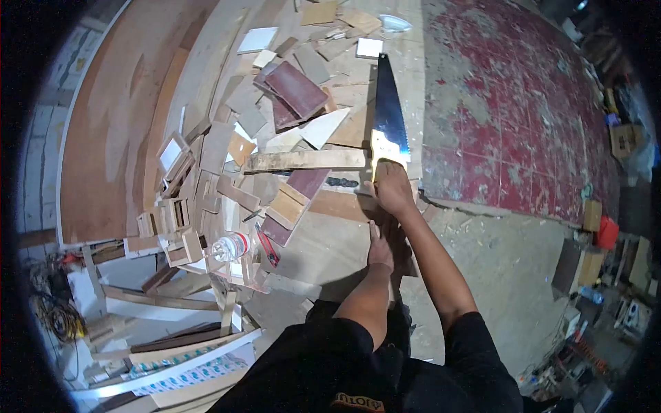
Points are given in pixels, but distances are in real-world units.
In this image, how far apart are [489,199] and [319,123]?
114.6cm

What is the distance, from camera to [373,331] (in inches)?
10.65

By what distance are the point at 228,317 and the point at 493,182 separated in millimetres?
2299

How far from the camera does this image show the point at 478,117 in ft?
3.398

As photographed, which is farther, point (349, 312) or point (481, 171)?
point (481, 171)

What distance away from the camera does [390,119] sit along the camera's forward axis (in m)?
0.510

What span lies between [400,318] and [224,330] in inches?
64.97

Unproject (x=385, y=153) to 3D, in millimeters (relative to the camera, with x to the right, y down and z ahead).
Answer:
(110, -153, 512)

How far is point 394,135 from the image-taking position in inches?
20.15

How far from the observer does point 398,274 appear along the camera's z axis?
2.054 ft

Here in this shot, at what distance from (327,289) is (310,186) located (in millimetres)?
339

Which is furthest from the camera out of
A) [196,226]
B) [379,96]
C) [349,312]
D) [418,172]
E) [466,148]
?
[466,148]

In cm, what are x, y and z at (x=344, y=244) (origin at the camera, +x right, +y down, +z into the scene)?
(0.6, 8.8, 61.1)

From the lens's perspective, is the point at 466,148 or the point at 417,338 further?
the point at 417,338

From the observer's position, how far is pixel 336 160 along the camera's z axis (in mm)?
591

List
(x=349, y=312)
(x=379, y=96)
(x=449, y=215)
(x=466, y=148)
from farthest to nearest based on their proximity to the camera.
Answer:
(x=449, y=215) → (x=466, y=148) → (x=379, y=96) → (x=349, y=312)

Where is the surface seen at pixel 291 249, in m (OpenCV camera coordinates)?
(-0.157, 0.112, 0.637)

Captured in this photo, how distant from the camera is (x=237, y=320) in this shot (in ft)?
5.091

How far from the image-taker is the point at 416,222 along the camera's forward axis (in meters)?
0.439

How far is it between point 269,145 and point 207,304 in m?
1.662

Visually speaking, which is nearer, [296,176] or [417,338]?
[296,176]

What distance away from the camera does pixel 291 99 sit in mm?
527

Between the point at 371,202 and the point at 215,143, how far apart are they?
1.996ft
